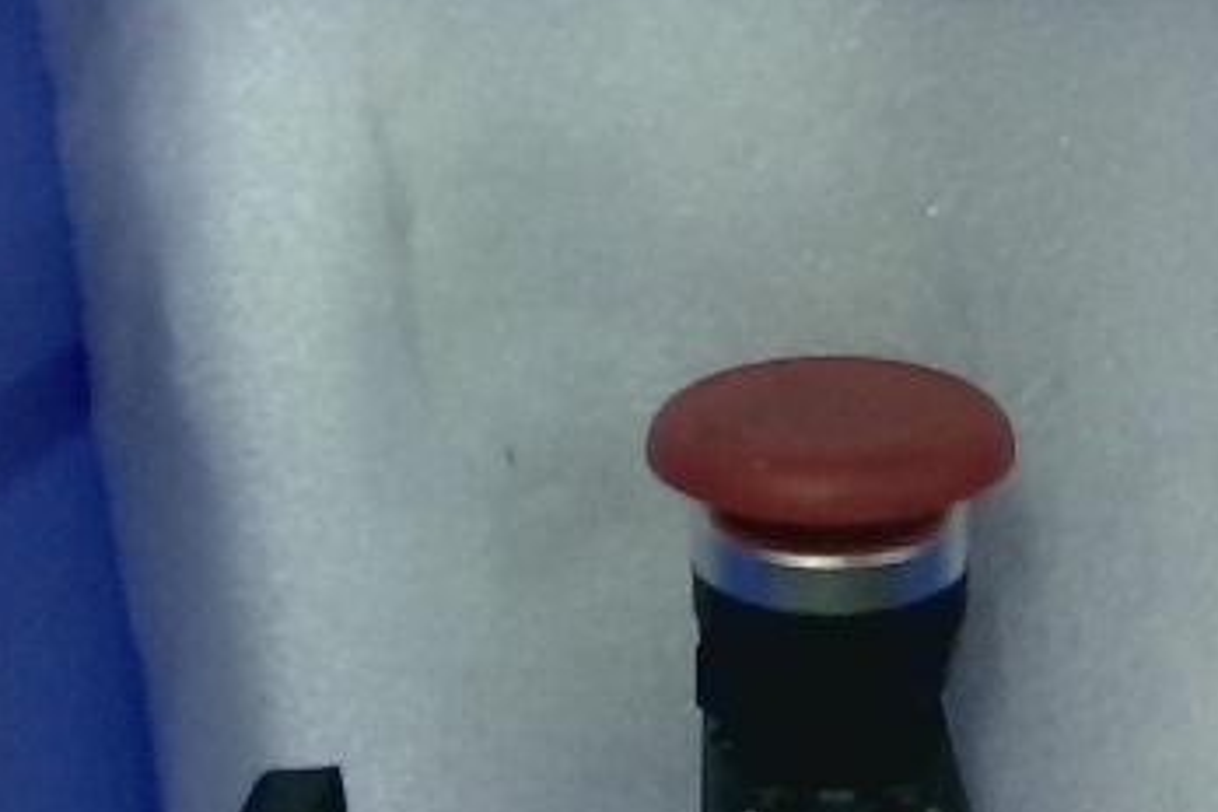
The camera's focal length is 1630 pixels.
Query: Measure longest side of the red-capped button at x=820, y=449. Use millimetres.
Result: Somewhere around 39 millimetres.
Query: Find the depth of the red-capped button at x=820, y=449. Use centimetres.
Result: That's 17.0 centimetres.
